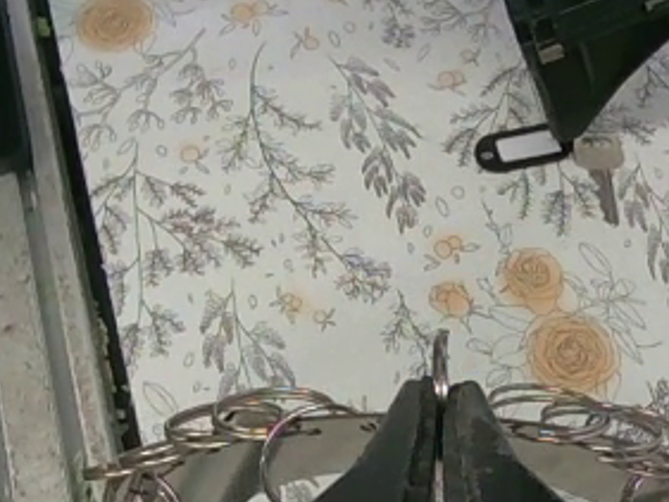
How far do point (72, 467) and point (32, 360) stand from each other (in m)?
0.052

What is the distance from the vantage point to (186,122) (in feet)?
1.525

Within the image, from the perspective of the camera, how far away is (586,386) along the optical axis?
0.383 m

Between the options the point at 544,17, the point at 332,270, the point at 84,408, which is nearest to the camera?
the point at 544,17

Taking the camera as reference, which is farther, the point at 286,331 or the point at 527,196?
the point at 527,196

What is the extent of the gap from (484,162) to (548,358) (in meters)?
0.104

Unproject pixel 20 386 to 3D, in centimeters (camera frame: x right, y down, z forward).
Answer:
(-12.8, 5.6, 39.8)

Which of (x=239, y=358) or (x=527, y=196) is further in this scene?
(x=527, y=196)

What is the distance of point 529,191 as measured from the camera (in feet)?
1.427

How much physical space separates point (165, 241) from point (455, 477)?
340 millimetres

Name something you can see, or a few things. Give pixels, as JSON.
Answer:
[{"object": "keyring", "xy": [610, 455]}]

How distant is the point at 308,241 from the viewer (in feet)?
1.400

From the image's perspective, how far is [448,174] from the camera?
442 millimetres

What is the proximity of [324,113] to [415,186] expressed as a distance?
0.062 m

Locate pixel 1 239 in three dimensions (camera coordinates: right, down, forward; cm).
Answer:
(-14.7, -0.5, 43.6)

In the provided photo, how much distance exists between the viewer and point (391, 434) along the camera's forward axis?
0.381 feet

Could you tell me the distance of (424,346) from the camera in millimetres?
397

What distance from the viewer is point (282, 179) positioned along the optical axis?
1.459 feet
